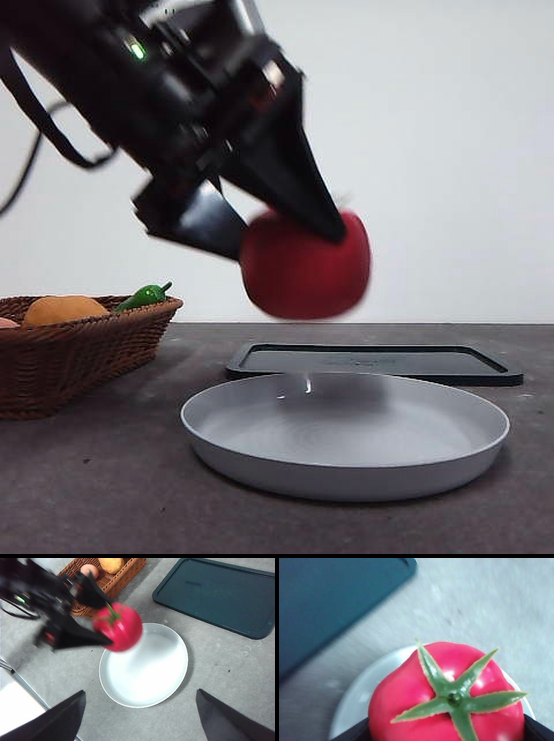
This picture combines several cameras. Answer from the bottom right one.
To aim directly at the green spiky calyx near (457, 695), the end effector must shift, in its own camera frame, up.
